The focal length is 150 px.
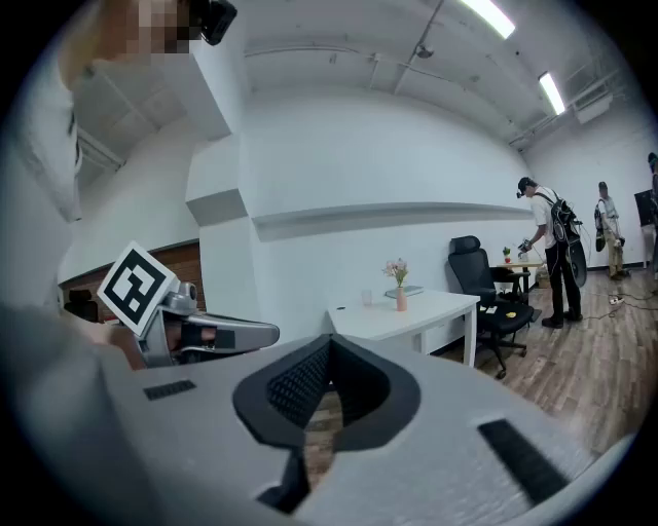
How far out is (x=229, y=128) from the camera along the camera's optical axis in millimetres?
830

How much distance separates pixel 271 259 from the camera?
1.168 metres

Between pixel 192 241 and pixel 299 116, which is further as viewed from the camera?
pixel 299 116

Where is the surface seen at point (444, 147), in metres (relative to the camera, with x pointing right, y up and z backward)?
(1.334, 1.299, -1.335)

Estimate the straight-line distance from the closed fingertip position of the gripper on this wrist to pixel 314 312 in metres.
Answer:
1.122

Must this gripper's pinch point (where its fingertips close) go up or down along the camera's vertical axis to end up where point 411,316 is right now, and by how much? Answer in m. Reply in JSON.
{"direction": "down", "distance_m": 0.235}

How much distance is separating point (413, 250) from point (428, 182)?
2.177ft

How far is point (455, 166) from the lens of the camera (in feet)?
4.333

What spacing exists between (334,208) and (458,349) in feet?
6.122

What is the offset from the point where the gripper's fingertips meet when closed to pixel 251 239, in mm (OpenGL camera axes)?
(-534, 179, -882)

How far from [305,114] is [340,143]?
0.492 m

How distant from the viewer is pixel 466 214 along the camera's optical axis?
1449mm

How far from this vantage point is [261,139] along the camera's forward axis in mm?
1073

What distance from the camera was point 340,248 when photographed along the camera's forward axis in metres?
1.237

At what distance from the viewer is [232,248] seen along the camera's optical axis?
955 millimetres

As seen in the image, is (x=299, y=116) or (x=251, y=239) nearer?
(x=251, y=239)

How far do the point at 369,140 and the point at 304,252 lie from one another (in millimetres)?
1175

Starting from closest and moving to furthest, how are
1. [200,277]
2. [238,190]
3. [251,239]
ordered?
1. [238,190]
2. [251,239]
3. [200,277]

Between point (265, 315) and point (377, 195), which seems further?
point (377, 195)

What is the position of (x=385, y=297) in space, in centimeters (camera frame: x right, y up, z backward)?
(43.7, -31.4, -118.6)

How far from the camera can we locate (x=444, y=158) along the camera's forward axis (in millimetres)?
1308

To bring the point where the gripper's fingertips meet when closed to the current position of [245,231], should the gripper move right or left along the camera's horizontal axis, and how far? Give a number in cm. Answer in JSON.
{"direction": "left", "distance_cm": 57.5}

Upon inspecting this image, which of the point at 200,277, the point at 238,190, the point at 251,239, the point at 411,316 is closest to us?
the point at 411,316

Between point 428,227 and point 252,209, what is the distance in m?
1.554

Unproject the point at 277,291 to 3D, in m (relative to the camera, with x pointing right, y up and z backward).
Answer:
(-0.412, -0.255, -1.146)

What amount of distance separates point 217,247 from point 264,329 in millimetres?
1088

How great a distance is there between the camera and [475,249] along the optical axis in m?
1.253
